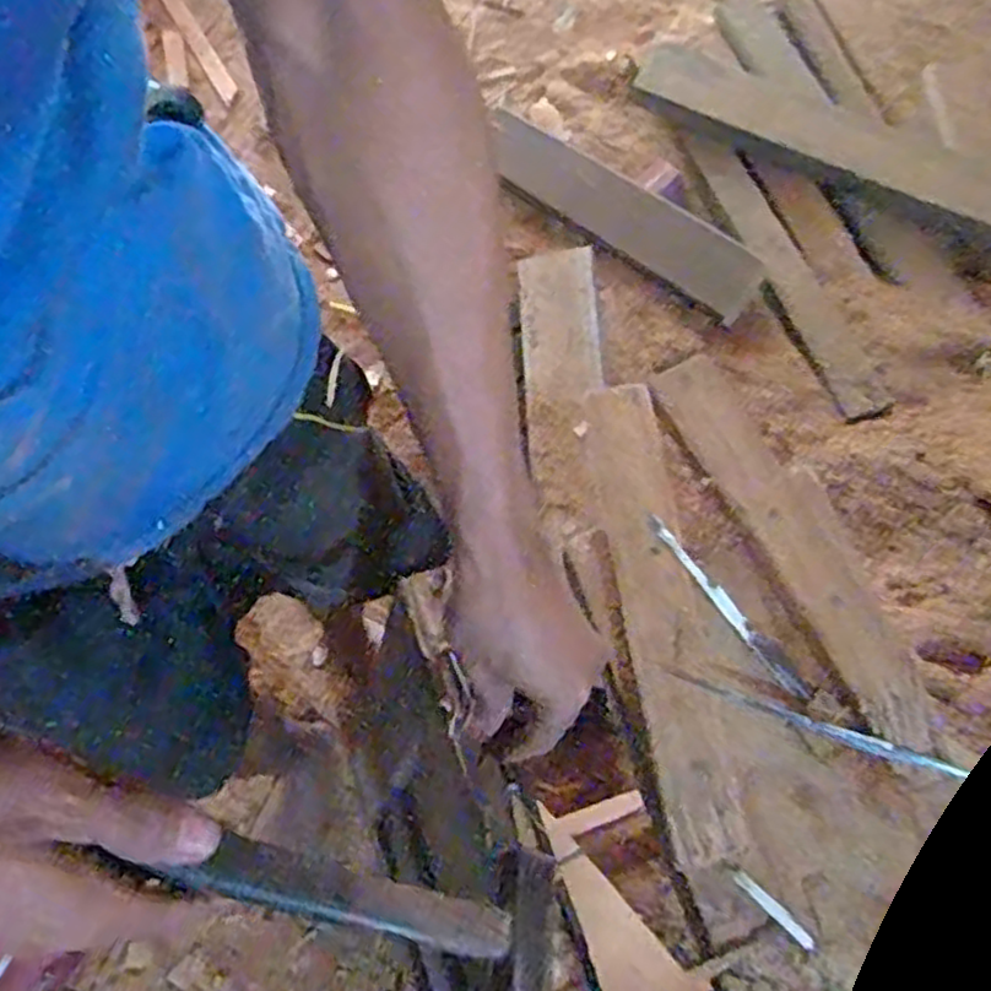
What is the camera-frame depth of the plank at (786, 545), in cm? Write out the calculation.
Edge pixels: (680, 362), (933, 743)
Physical span across the view ≈ 23.9 cm
Apparent span = √((933 - 680)² + (743 - 362)²) = 457 px
Focal length ≈ 840 px
Depth = focal length × physical span / apparent span = 840 × 23.9 / 457 = 43.9 cm
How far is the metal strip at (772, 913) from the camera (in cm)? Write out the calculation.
Edge pixels: (733, 871), (816, 949)
Physical span across the view ≈ 5.4 cm
Apparent span = √((816 - 733)² + (949 - 871)²) = 114 px
Depth = focal length × physical span / apparent span = 840 × 5.4 / 114 = 39.8 cm
